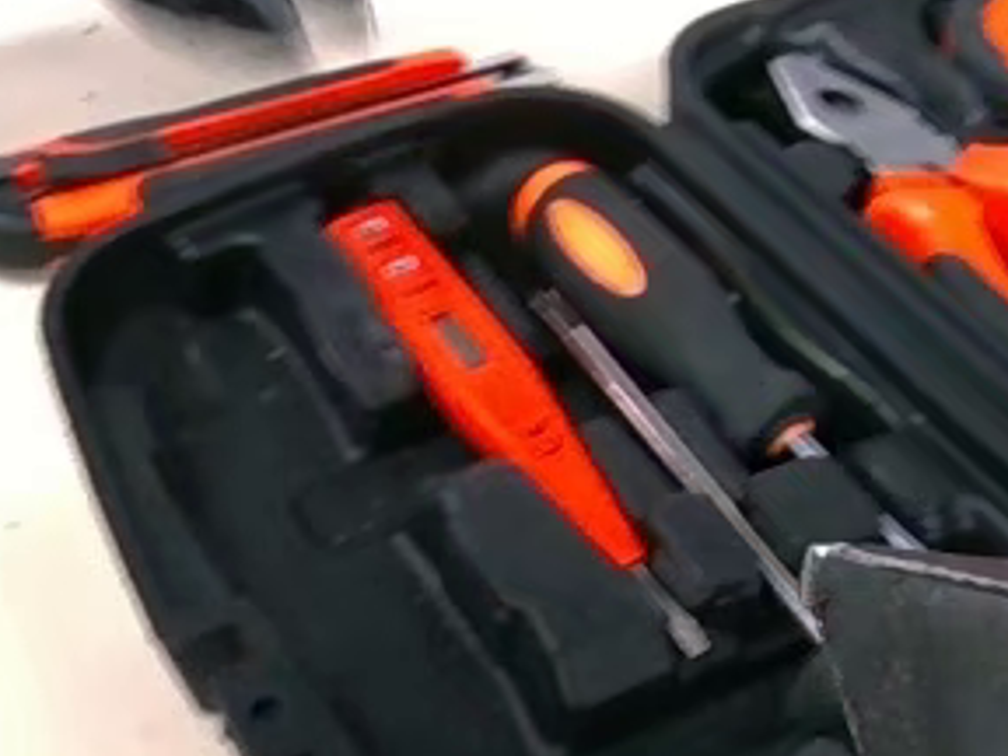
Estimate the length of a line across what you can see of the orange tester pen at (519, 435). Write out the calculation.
Real size ≈ 1.7 cm
Edges: (487, 458), (563, 407)
Size in pixels = √((563 − 487)² + (458 − 407)²) = 92 px
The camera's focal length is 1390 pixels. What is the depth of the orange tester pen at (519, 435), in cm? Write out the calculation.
Distance from the camera = focal length × real size / size in pixels = 1390 × 1.7 / 92 = 25.7 cm
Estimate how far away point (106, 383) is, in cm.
27.1
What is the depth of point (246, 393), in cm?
27.6
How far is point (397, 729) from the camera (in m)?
0.222
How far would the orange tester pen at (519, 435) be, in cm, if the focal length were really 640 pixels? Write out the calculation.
Distance from the camera = focal length × real size / size in pixels = 640 × 1.7 / 92 = 11.8 cm
